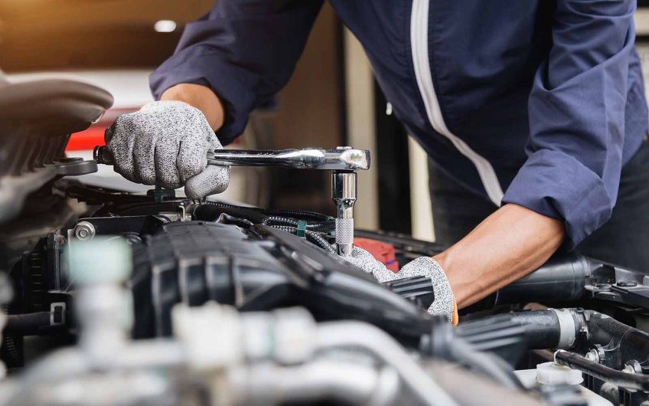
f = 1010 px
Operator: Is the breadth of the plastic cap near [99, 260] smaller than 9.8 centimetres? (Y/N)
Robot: Y
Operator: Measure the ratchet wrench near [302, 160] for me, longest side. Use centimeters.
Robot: 25.5 centimetres
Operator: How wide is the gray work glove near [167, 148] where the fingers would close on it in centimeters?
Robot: 9.1 centimetres
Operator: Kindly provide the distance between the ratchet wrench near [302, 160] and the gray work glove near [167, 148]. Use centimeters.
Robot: 16.3 centimetres
